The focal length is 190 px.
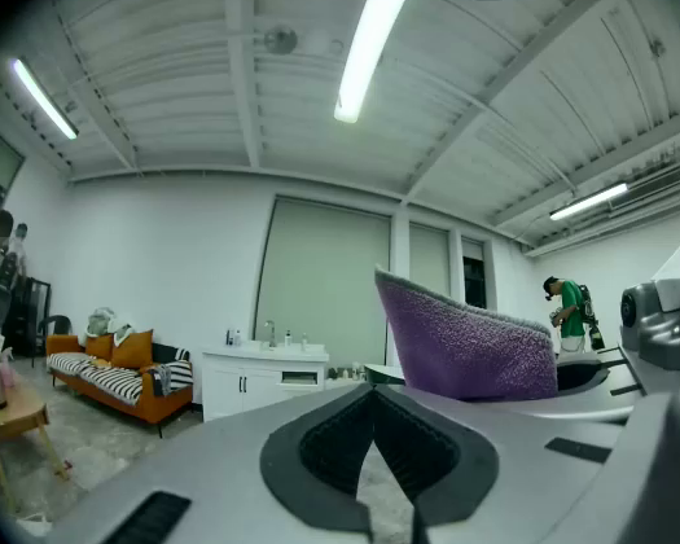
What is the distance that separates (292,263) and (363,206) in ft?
3.75

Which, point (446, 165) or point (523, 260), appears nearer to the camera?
point (446, 165)

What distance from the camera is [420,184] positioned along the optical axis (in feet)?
6.99

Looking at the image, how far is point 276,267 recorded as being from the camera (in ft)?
7.13

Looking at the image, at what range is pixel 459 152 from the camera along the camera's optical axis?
1735 millimetres

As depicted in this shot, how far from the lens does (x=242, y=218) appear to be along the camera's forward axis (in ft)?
6.78

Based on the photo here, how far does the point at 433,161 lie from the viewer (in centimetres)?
181.4

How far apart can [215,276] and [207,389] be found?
3.520ft

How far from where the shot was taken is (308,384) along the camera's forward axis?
1366 mm

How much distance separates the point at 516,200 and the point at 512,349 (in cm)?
338.9

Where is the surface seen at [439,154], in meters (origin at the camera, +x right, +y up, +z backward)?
(0.987, 1.245, -1.718)

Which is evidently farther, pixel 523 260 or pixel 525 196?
pixel 523 260

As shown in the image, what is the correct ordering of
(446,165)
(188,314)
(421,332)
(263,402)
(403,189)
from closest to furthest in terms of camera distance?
(421,332) < (263,402) < (188,314) < (446,165) < (403,189)

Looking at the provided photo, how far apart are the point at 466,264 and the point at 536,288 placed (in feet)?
6.33

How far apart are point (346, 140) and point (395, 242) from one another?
1295mm

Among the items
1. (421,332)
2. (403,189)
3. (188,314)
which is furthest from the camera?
(403,189)

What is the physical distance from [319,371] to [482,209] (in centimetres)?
313.3

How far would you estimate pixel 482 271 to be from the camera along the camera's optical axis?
2792mm

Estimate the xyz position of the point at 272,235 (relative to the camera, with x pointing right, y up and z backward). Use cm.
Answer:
(-78.3, 43.1, -225.2)

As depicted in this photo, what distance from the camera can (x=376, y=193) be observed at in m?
2.45

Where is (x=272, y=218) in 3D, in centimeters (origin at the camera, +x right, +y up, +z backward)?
(-80.8, 64.3, -230.2)

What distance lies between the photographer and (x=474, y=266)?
9.166 feet

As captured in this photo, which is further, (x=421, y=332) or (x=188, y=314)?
(x=188, y=314)
